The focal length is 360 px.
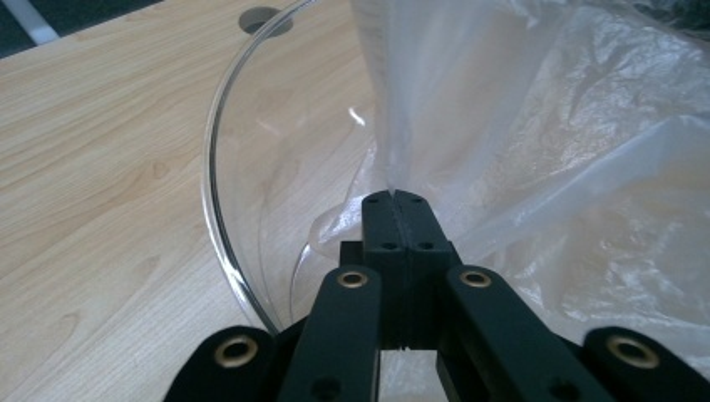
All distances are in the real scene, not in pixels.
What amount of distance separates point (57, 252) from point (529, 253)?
0.298m

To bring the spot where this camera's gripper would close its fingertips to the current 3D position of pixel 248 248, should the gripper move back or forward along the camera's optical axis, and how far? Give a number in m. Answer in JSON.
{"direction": "forward", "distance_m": 0.121}

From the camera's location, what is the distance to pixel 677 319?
0.217 meters

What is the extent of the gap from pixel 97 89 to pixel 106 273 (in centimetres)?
16.5

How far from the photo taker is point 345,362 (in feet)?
0.169

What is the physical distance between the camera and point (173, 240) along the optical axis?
237 millimetres

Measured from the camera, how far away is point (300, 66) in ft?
1.085

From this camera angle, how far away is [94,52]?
1.035 feet

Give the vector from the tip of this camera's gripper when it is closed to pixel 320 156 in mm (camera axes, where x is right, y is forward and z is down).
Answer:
(-36, 167, -42)

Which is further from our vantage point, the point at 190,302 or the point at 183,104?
the point at 183,104

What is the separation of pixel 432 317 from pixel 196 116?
0.275 meters

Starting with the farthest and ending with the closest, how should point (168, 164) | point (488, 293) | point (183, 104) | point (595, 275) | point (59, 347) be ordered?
point (183, 104)
point (168, 164)
point (595, 275)
point (59, 347)
point (488, 293)

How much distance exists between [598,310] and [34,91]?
439mm

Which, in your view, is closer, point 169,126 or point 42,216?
point 42,216

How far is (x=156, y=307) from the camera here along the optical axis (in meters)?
0.215

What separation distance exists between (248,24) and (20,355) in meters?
0.314

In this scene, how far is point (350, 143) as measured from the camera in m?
0.290

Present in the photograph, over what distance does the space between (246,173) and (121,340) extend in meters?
0.128

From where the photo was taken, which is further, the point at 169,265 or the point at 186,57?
the point at 186,57

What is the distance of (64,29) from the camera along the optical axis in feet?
4.069

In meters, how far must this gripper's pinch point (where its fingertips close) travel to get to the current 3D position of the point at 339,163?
0.171

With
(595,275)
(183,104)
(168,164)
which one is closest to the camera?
(595,275)

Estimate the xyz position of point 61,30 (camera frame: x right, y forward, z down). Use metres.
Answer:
(-1.005, 1.232, -0.582)

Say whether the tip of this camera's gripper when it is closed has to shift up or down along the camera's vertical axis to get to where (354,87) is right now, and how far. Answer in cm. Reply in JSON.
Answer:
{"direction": "up", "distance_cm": 10.9}

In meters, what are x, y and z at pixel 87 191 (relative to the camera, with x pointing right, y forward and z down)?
(-0.184, 0.248, -0.007)

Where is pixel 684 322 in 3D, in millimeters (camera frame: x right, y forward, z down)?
(196, 216, 72)

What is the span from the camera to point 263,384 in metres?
0.052
